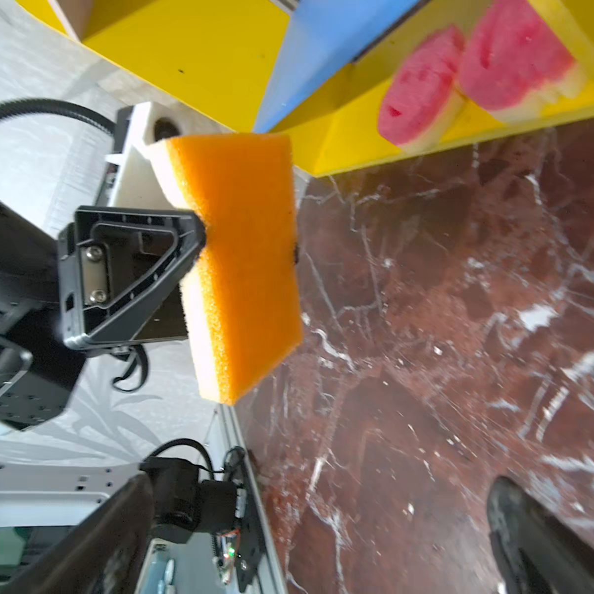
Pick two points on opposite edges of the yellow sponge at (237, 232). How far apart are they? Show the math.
Actual size ≈ 11.4 cm
Opposite edges: (216, 135), (268, 373)
Size in the image = sqrt((268 - 216)^2 + (373 - 135)^2) = 244 px
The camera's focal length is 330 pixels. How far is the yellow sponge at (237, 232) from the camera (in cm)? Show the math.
Distance from the camera = focal length * actual size / size in the image = 330 * 11.4 / 244 = 15.4 cm
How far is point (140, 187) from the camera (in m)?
0.211
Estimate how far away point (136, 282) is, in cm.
15.6
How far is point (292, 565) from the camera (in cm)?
36.1
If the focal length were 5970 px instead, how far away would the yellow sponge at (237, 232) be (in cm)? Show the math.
Distance from the camera = focal length * actual size / size in the image = 5970 * 11.4 / 244 = 278.9 cm
